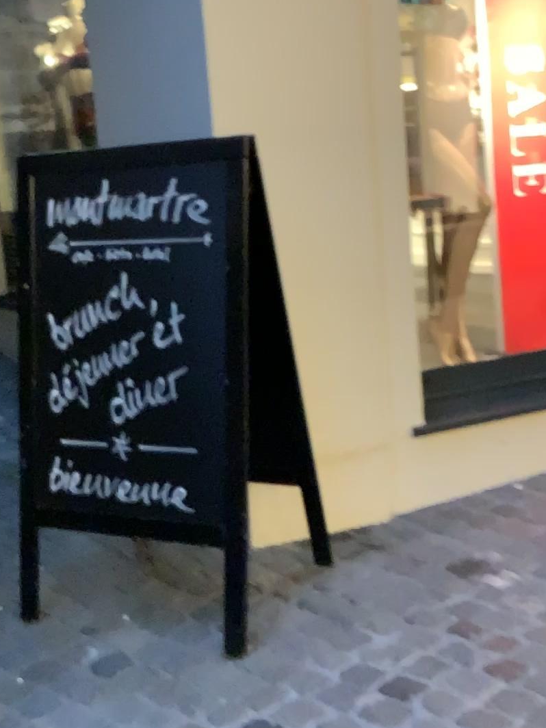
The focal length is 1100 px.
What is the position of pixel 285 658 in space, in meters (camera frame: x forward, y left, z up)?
(2.60, -0.03, -0.69)

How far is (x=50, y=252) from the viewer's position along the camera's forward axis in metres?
2.85

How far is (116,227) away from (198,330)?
36cm

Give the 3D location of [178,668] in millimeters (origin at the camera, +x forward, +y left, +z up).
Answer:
(2590, 224, -717)

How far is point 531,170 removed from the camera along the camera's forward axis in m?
4.62

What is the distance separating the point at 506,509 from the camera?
3.52 m

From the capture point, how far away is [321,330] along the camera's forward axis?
3323 mm

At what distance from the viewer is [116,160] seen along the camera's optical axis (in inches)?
108

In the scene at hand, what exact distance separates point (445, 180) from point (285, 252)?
117 centimetres

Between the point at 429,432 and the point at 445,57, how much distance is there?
1552mm

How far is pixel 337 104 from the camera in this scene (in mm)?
3263

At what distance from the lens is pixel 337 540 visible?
3350mm

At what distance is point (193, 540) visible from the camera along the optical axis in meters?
2.70

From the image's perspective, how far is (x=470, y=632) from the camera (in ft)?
8.79

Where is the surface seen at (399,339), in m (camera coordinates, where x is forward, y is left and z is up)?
(3.48, -0.39, 0.08)
